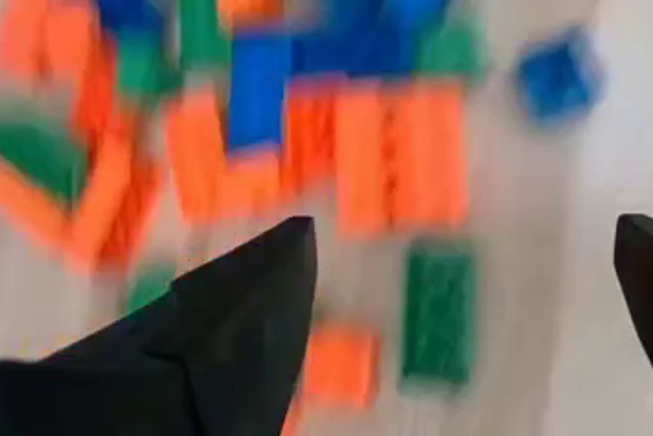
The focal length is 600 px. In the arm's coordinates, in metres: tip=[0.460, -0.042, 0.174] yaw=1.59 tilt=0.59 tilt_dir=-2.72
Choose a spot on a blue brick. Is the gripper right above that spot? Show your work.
Blue brick: pixel (560, 72)
Where the gripper would land: (531, 243)
Offset right in the picture ≈ 0.016 m
Offset up in the picture ≈ 0.076 m
Picture right, in the arm's axes = (cos(yaw), sin(yaw)) = (cos(1.59), sin(1.59)) = (-0.019, 1.000)
Picture up, in the arm's axes = (-sin(yaw), cos(yaw)) = (-1.000, -0.019)
Move = offset right × picture right + offset up × picture up = 0.016 × (-0.019, 1.000) + 0.076 × (-1.000, -0.019) = (-0.076, 0.015) m
New position = tip + move = (0.460, -0.042) + (-0.076, 0.015) = (0.384, -0.027) m
Distance to move = √((-0.076)² + 0.015²) = 0.077 m
Lined up (within 0.02 m)? 0.077 ≥ 0.02, so no
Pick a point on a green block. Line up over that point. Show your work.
Green block: pixel (440, 263)
Where the gripper would land: (531, 243)
Offset right in the picture ≈ -0.039 m
Offset up in the picture ≈ -0.009 m
Picture right, in the arm's axes = (cos(yaw), sin(yaw)) = (cos(1.59), sin(1.59)) = (-0.019, 1.000)
Picture up, in the arm's axes = (-sin(yaw), cos(yaw)) = (-1.000, -0.019)
Move = offset right × picture right + offset up × picture up = -0.039 × (-0.019, 1.000) + (-0.009) × (-1.000, -0.019) = (0.010, -0.039) m
New position = tip + move = (0.460, -0.042) + (0.010, -0.039) = (0.470, -0.081) m
Distance to move = √(0.010² + (-0.039)²) = 0.040 m
Lined up already (within 0.02 m)? 0.040 ≥ 0.02, so no
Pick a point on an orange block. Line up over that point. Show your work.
Orange block: pixel (339, 385)
Where the gripper would land: (531, 243)
Offset right in the picture ≈ -0.087 m
Offset up in the picture ≈ -0.064 m
Picture right, in the arm's axes = (cos(yaw), sin(yaw)) = (cos(1.59), sin(1.59)) = (-0.019, 1.000)
Picture up, in the arm's axes = (-sin(yaw), cos(yaw)) = (-1.000, -0.019)
Move = offset right × picture right + offset up × picture up = -0.087 × (-0.019, 1.000) + (-0.064) × (-1.000, -0.019) = (0.066, -0.086) m
New position = tip + move = (0.460, -0.042) + (0.066, -0.086) = (0.526, -0.128) m
Distance to move = √(0.066² + (-0.086)²) = 0.108 m
Lined up already (within 0.02 m)? 0.108 ≥ 0.02, so no
